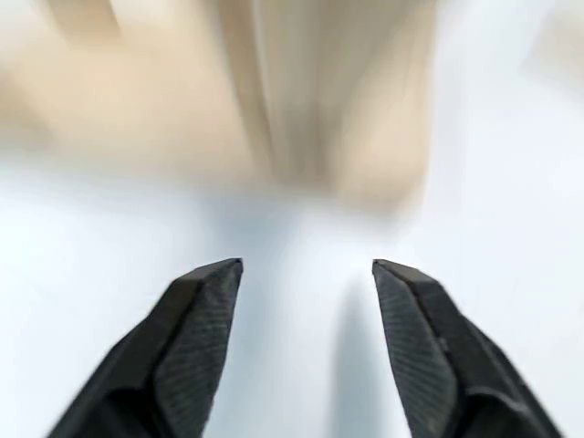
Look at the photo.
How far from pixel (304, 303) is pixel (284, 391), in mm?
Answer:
36 millimetres
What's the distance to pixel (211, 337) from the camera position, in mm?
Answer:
73 millimetres
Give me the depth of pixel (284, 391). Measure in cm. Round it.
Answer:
11 centimetres
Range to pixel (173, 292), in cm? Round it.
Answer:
7 centimetres
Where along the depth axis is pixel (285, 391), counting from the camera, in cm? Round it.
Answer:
11 centimetres
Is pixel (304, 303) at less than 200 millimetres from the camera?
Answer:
yes
